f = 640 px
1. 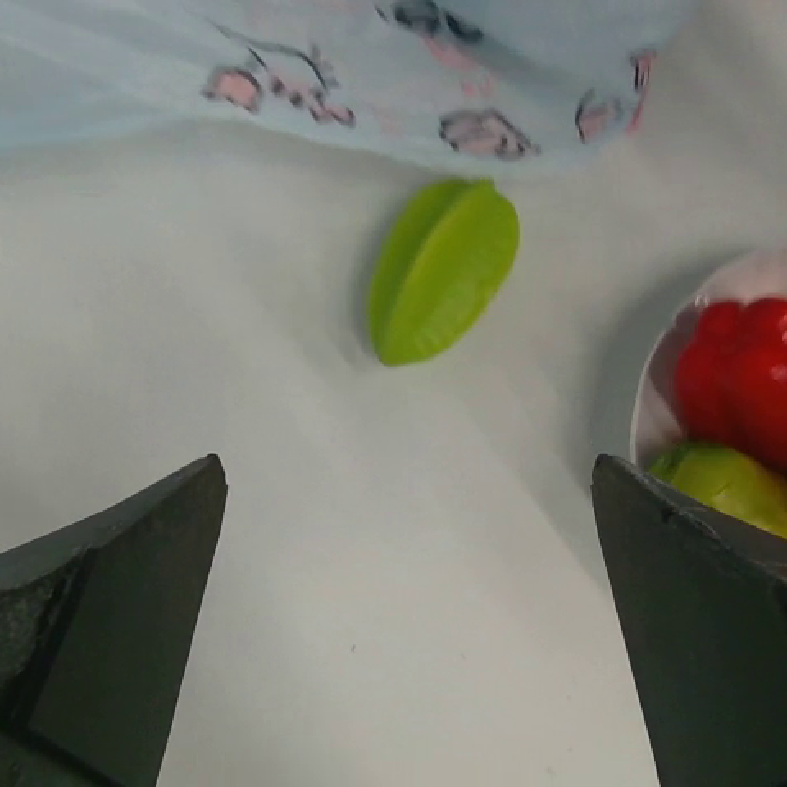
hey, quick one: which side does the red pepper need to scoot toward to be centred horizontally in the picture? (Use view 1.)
Left.
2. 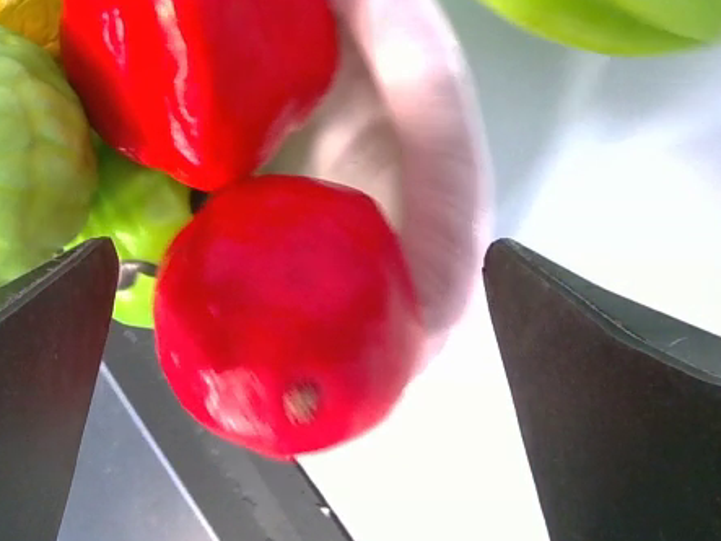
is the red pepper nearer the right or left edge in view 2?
Left.
